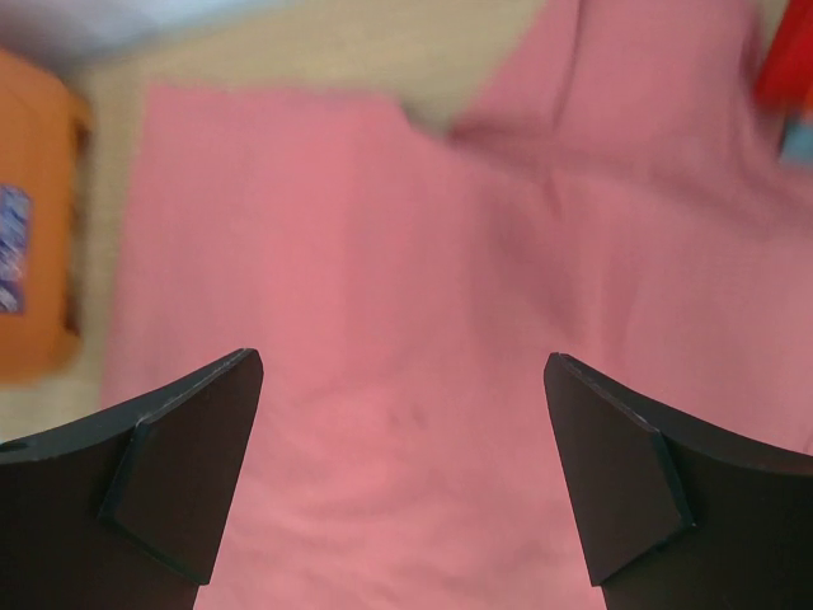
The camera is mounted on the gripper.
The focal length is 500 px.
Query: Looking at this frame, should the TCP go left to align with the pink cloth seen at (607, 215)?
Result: Nope
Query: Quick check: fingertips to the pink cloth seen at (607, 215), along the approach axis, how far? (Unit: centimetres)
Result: 17.1
